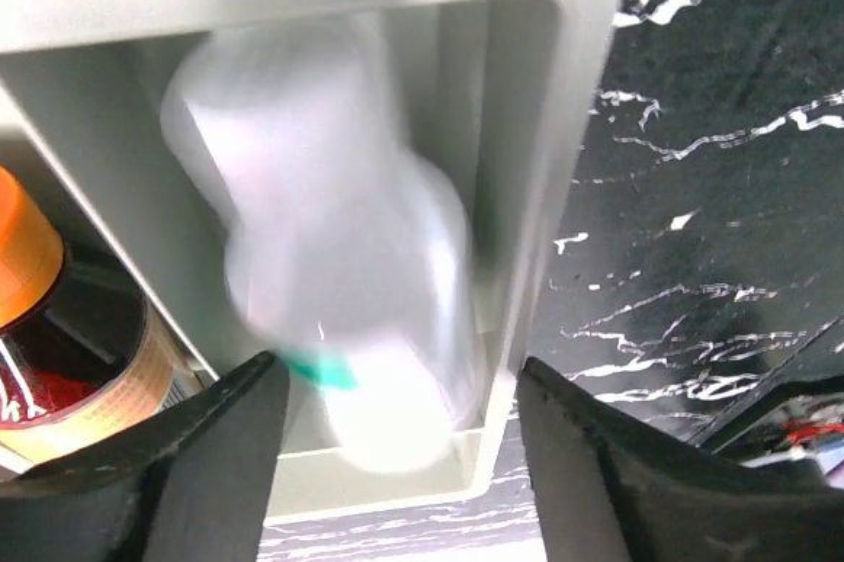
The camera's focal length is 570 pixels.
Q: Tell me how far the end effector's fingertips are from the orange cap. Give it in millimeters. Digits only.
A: 89
